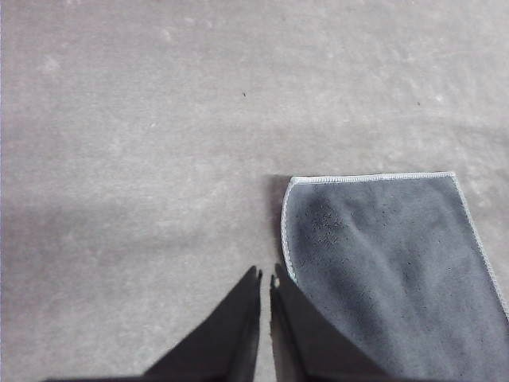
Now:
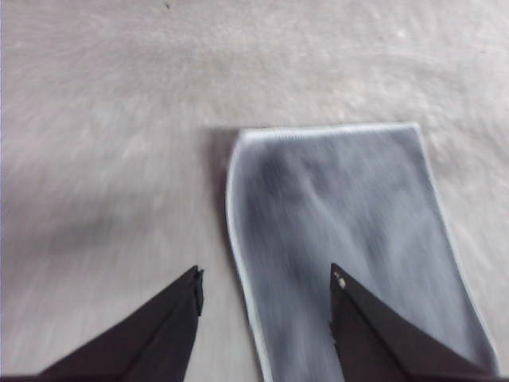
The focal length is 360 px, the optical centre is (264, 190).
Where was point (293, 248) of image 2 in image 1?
[334, 268]
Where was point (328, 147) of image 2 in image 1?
[366, 190]
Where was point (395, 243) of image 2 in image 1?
[432, 273]
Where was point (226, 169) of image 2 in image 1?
[281, 205]
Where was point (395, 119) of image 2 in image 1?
[433, 169]
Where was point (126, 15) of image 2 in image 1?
[218, 103]
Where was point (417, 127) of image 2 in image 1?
[455, 175]
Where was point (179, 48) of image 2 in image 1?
[251, 122]
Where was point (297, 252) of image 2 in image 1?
[338, 271]
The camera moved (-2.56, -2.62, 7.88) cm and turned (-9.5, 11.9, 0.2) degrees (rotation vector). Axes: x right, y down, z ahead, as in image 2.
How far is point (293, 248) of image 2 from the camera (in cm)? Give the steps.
Match in image 1: (334, 268)
Lens distortion: small
With the camera's turn undone = (334, 268) rotated by (9.5, -11.9, -0.2) degrees = (258, 206)
Disparity in y = 206 - 248 = -42 px
Pixels from centre = 206 - 190 = 16 px
Depth = (focal length × move down - pixels from centre × move ahead) / disparity = (360 × (-2.62) - 16 × 7.88) / (-42) = (-943.2 - 126.08) / (-42) = -1069.28 / (-42) = 25.5 cm
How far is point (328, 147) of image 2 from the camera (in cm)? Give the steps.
Match in image 1: (366, 190)
Lens distortion: small
With the camera's turn undone = (366, 190) rotated by (9.5, -11.9, -0.2) degrees = (289, 130)
Disparity in x = 289 - 328 = -39 px
Pixels from centre = 289 - 264 = 25 px
Depth = (focal length × move right - pixels from centre × move ahead) / disparity = (360 × (-2.56) - 25 × 7.88) / (-39) = (-921.6 - 197) / (-39) = -1118.6 / (-39) = 28.7 cm
